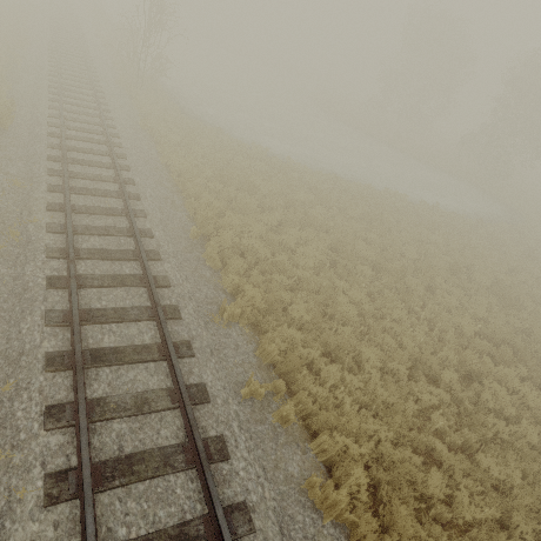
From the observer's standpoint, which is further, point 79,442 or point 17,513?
point 79,442

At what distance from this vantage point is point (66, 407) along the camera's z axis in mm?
5408

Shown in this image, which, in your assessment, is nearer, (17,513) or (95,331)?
(17,513)

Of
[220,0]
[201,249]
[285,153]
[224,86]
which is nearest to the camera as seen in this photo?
[201,249]

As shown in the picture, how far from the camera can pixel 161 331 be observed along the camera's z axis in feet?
23.6

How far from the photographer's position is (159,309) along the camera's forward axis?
24.3ft

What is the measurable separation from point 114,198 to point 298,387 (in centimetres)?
732

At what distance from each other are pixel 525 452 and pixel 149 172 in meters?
13.1

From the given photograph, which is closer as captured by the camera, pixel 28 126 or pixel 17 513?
pixel 17 513

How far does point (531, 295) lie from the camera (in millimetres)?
16403

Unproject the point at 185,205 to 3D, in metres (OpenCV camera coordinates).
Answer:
(-2.82, -2.15, 12.06)

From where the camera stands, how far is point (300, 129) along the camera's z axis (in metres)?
30.3

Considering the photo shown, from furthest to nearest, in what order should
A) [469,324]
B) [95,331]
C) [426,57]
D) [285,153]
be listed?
[426,57]
[285,153]
[469,324]
[95,331]

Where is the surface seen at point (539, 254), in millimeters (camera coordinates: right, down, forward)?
(14439, -912, 21336)

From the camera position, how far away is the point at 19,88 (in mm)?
15474

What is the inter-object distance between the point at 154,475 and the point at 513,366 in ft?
34.5

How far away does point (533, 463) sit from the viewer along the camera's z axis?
8.28 meters

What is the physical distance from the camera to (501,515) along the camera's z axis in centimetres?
749

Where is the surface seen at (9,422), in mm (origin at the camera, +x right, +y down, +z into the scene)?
(-3648, 2119, 5091)

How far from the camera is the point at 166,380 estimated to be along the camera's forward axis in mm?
6466

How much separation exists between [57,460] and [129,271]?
169 inches
